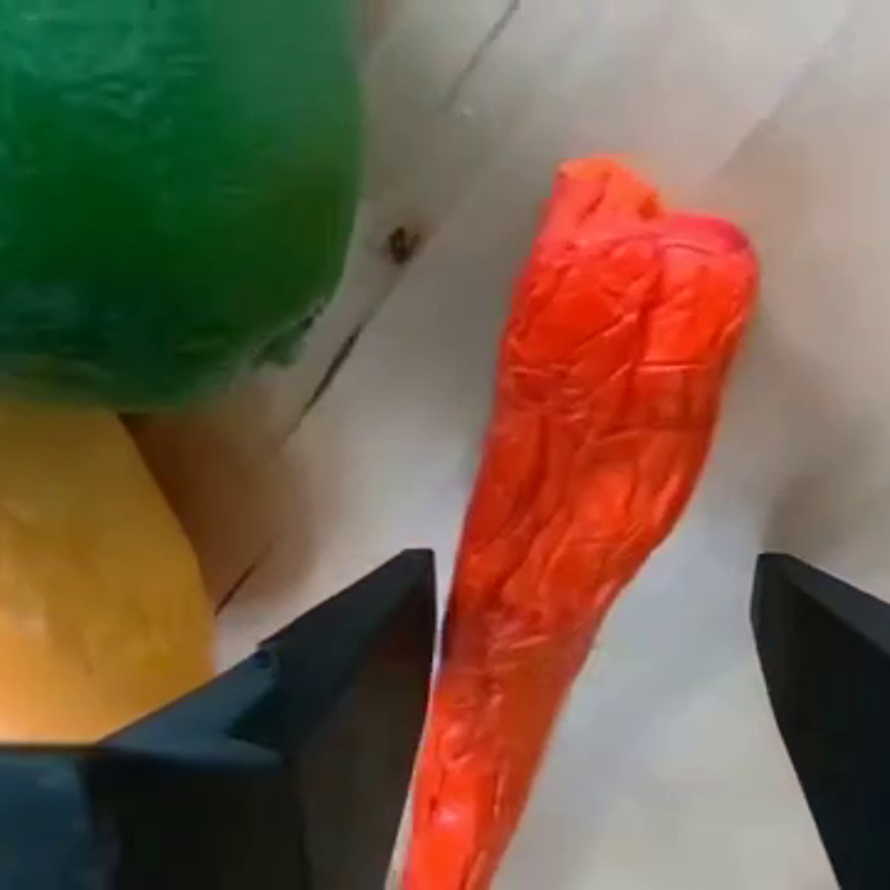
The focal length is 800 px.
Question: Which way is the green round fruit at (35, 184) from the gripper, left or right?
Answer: left

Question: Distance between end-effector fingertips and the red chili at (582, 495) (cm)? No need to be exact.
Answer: 2 cm

